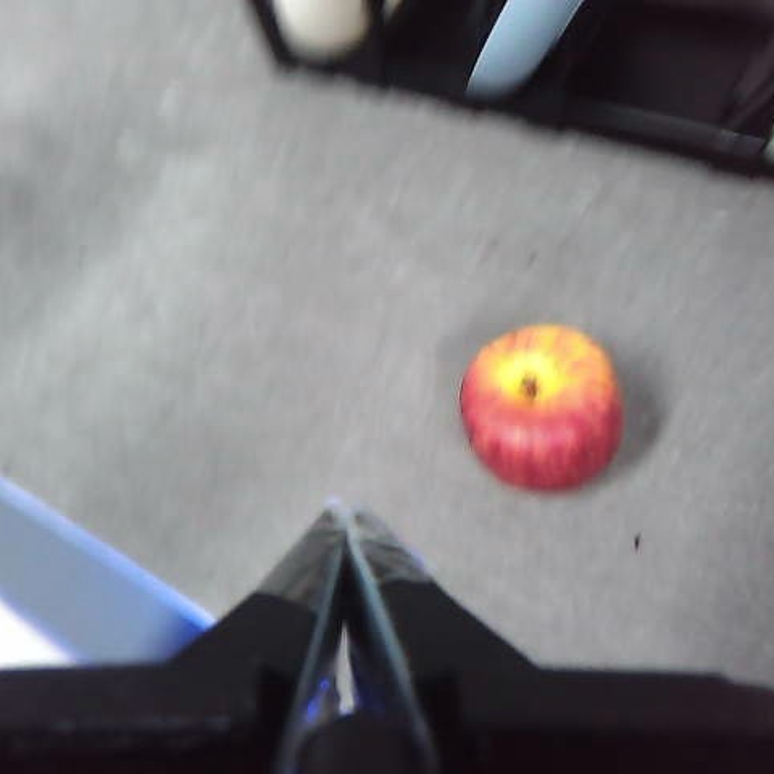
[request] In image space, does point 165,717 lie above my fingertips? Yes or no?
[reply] No.
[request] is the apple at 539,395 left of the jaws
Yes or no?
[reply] No.
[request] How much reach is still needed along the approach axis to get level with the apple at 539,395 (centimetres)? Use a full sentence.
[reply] Along the gripper's pointing direction, the apple at 539,395 lies ahead of the fingertips by 17.1 centimetres.
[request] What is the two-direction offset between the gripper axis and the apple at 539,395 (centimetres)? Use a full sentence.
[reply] Aligning the claw with the apple at 539,395 in the tool frame takes 8.2 centimetres to the right and 4.4 centimetres down.
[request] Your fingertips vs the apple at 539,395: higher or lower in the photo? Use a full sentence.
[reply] In the photo, the fingertips appear lower than the apple at 539,395.
